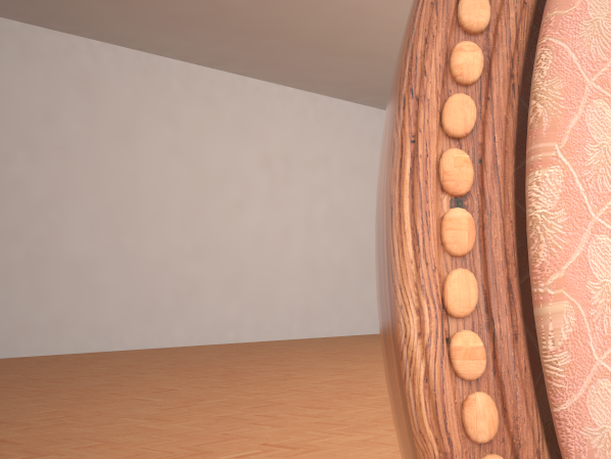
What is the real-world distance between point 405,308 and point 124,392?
6.92m

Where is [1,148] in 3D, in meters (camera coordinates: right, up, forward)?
(-3.54, 0.93, 11.08)

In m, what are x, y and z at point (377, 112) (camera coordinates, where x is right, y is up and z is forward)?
(1.29, 2.06, 16.19)

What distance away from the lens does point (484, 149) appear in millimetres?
212

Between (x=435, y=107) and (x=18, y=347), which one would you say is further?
(x=18, y=347)

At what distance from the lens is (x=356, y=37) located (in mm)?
11768

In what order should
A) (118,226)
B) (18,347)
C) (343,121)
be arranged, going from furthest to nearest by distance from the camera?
(343,121)
(118,226)
(18,347)

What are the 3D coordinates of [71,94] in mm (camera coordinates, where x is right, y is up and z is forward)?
(-2915, 1675, 11788)

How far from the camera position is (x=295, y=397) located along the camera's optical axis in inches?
249

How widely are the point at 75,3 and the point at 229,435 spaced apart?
7.30m

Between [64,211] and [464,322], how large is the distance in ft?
38.7

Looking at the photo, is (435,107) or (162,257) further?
(162,257)

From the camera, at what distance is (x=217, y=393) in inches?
263

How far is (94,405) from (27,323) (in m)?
5.43

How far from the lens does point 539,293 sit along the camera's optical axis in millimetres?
203

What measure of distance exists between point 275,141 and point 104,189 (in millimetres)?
3224

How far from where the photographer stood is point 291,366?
901 cm

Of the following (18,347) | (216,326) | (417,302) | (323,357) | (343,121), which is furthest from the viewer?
(343,121)

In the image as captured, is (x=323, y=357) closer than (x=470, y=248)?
No

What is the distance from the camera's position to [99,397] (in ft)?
21.5

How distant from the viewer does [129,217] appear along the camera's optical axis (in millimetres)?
12298

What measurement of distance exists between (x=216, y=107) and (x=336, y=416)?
882 centimetres

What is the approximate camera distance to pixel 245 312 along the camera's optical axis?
539 inches
